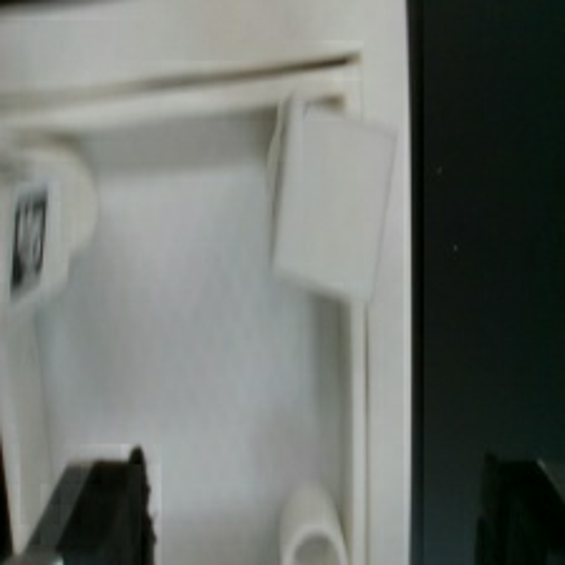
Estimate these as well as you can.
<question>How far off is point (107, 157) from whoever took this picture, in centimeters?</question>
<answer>Somewhere near 19.1 cm.</answer>
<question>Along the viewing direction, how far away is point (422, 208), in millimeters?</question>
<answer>Its depth is about 210 mm.</answer>
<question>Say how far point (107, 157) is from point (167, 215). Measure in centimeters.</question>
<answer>Looks like 3.2 cm.</answer>
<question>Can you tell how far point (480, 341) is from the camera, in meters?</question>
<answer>It's about 0.222 m away.</answer>
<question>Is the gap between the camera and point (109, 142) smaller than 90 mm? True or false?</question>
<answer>False.</answer>
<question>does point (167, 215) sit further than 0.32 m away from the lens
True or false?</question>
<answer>False.</answer>
